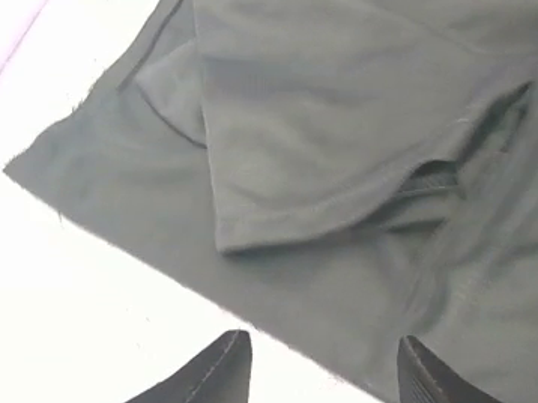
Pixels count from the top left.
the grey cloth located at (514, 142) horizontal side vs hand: right
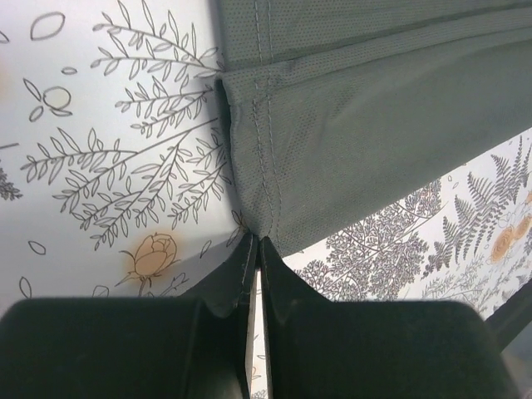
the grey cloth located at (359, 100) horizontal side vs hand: right
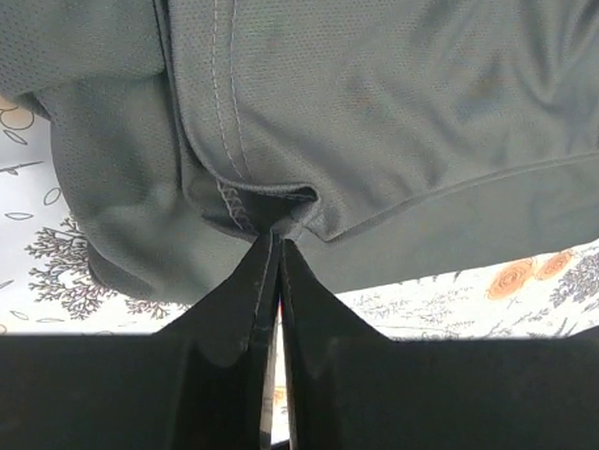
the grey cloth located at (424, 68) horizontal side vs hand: right
